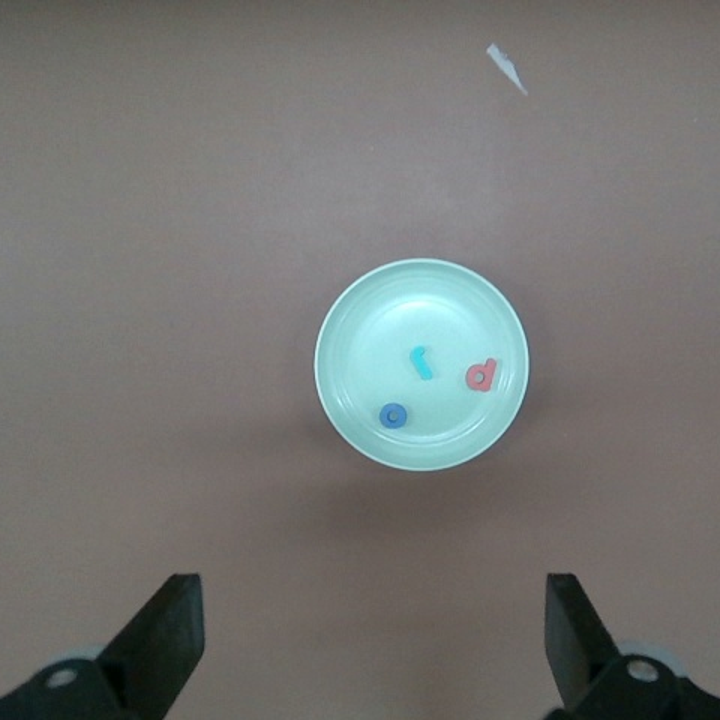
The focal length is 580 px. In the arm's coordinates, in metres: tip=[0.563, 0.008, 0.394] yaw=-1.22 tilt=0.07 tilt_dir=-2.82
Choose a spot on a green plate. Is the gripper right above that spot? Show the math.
Green plate: at (423, 345)
Where the gripper would land: (402, 366)
Error right in the image: about 0.021 m
Error up in the image: about 0.020 m
Image right, in the arm's axes = (cos(yaw), sin(yaw)) = (cos(-1.22), sin(-1.22)) = (0.344, -0.939)
Image up, in the arm's axes = (-sin(yaw), cos(yaw)) = (0.939, 0.344)
Move = error right * image right + error up * image up = 0.021 * (0.344, -0.939) + 0.020 * (0.939, 0.344) = (0.026, -0.013) m
Target = tip + move = (0.563, 0.008) + (0.026, -0.013) = (0.589, -0.005) m
Length of the move = sqrt(0.026^2 + (-0.013)^2) = 0.029 m
Lined up (within 0.02 m)? 0.029 >= 0.02, so no
